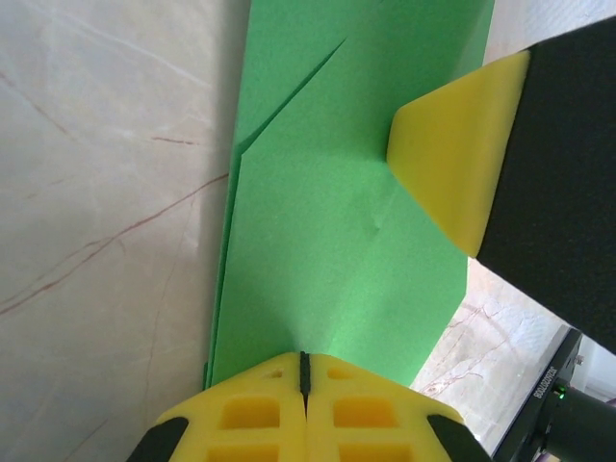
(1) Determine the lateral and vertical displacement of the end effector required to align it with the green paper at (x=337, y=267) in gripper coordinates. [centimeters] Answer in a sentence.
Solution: Move 0.8 centimeters right and 2.2 centimeters up.
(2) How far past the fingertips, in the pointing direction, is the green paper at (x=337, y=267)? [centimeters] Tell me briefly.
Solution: Around 1.5 centimeters to go.
